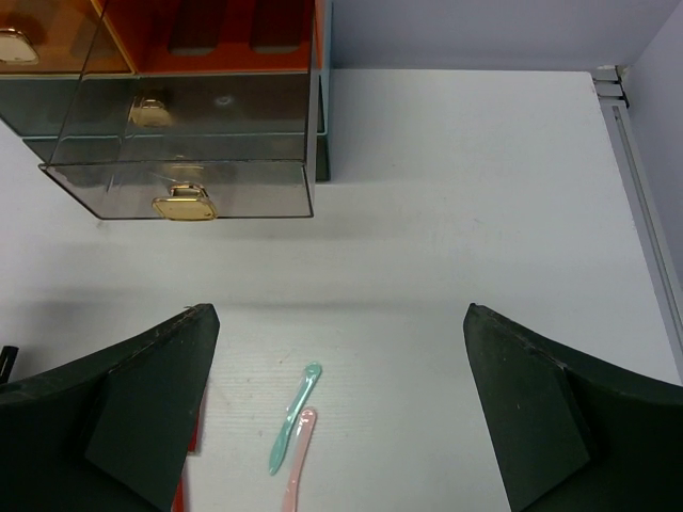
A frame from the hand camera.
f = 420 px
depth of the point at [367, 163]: 51.7 cm.
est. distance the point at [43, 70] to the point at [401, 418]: 44.6 cm.
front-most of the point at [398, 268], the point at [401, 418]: The point at [401, 418].
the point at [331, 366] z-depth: 41.4 cm.
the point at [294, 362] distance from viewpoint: 41.6 cm.
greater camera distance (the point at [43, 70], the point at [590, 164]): The point at [590, 164].
